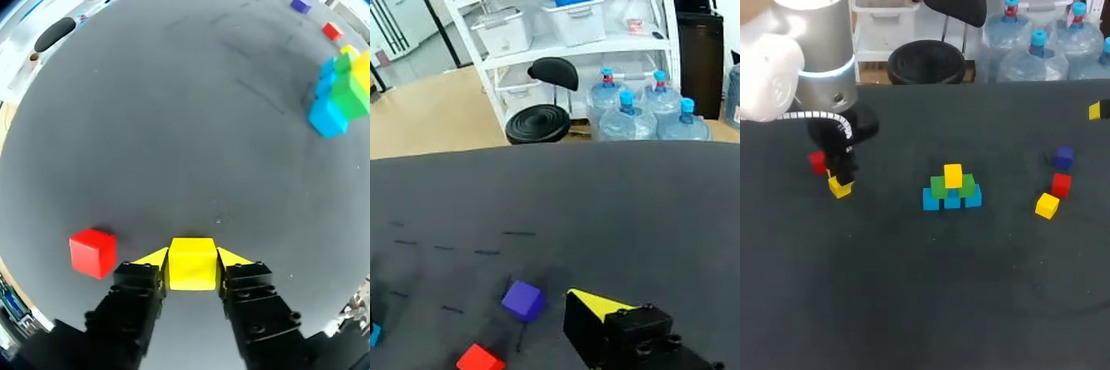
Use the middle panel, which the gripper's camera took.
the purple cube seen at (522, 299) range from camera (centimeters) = 24.5
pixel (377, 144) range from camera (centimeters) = 233.7
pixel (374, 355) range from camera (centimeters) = 22.8
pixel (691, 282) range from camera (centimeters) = 25.7
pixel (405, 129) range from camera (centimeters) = 240.5
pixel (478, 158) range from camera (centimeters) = 46.9
